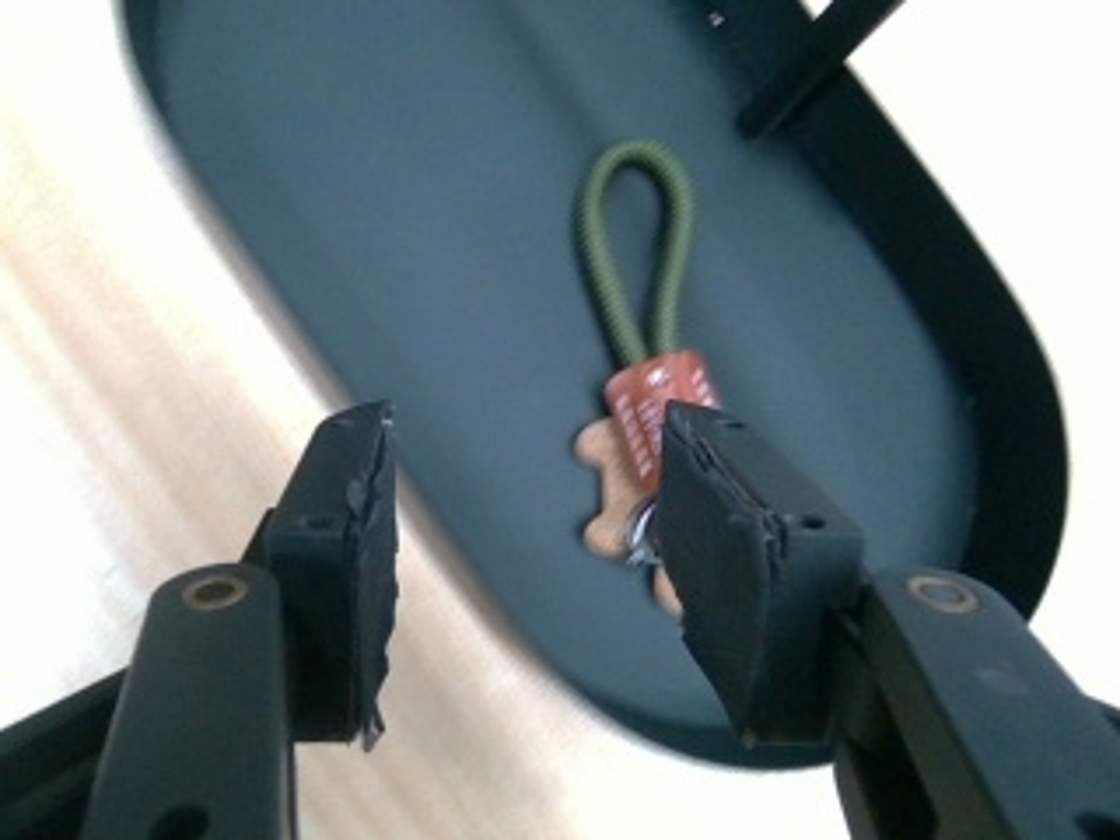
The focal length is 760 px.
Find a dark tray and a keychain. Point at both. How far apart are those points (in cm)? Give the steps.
Dark tray: at (390, 127), depth ≈ 21.6 cm
Keychain: at (663, 372), depth ≈ 21.1 cm
Difference in the image plane ≈ 10.4 cm
Depth difference = 21.6 - 21.1 = 0.5 cm
Straight-line distance = sqrt(difference in the image plane^2 + depth difference^2) = sqrt(10.4^2 + 0.5^2) = 10.4 cm
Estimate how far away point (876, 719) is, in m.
0.068
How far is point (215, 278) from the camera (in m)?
0.209
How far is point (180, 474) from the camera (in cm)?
20.5
